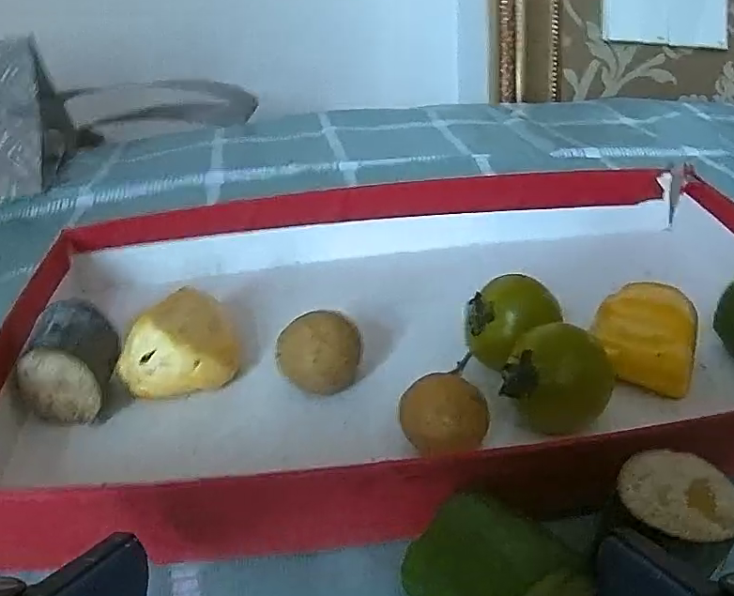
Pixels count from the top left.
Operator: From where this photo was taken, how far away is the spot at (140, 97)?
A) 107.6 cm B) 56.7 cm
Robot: B
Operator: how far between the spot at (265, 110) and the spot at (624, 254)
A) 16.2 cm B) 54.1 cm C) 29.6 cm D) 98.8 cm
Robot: B
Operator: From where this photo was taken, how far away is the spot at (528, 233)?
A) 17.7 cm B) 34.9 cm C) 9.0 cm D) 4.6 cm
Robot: B
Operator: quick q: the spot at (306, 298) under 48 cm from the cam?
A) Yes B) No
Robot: A
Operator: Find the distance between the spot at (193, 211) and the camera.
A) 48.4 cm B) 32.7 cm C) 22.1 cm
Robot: B
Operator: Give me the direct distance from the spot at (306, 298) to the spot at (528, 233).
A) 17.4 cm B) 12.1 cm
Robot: B
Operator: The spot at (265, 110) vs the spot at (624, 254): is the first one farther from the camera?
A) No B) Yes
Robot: B
